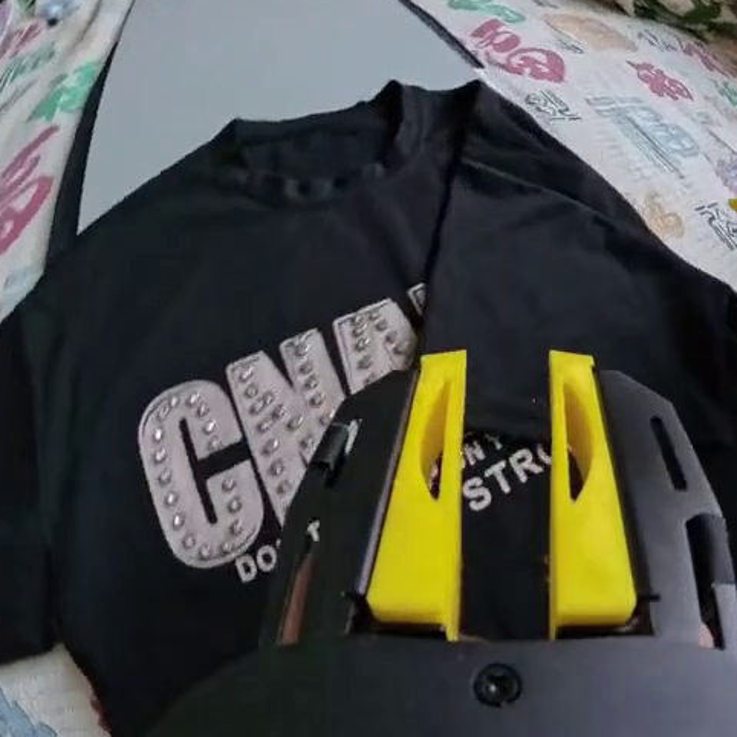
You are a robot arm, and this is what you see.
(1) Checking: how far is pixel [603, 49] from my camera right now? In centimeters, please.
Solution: Estimated at 71 centimeters.
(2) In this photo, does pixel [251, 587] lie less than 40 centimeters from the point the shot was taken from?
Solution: yep
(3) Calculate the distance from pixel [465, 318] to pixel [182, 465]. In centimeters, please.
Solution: It comes to 28 centimeters.
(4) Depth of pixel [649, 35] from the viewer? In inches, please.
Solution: Roughly 32 inches.
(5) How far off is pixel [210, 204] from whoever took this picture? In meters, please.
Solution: The camera is 0.45 meters from pixel [210, 204].
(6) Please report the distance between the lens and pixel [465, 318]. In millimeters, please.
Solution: Roughly 383 millimeters from the viewpoint.
